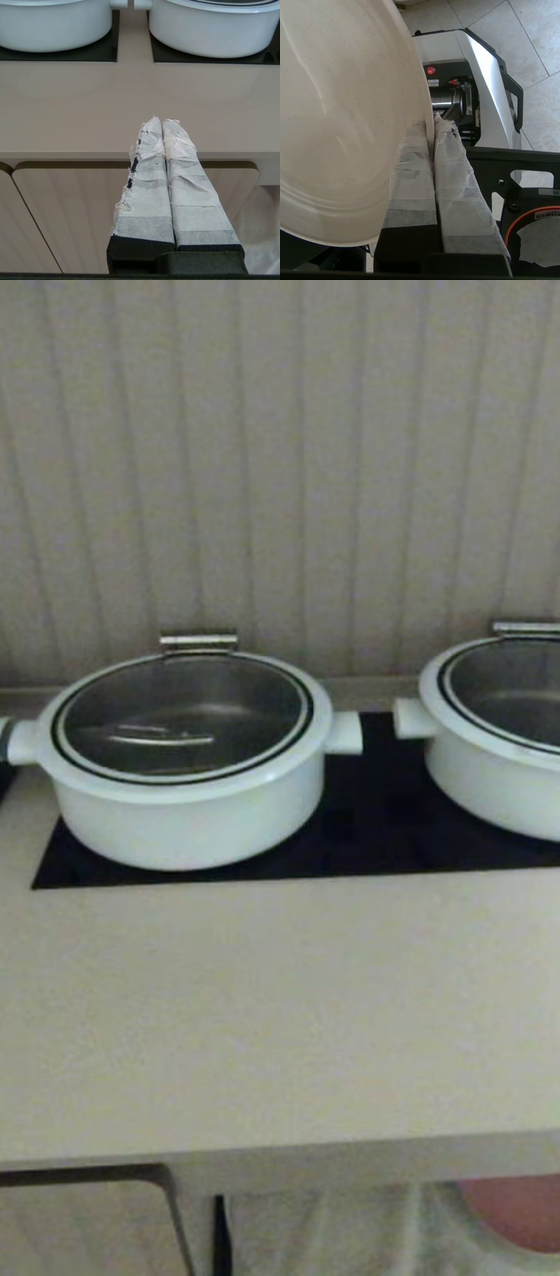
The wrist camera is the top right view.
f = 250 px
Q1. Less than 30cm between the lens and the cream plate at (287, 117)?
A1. Yep.

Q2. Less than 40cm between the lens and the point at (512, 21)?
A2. Nope.

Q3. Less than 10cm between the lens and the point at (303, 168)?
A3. Nope.

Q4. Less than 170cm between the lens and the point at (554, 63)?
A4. Yep.

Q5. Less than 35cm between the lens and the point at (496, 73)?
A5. Nope.

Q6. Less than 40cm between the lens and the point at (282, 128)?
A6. Yep.

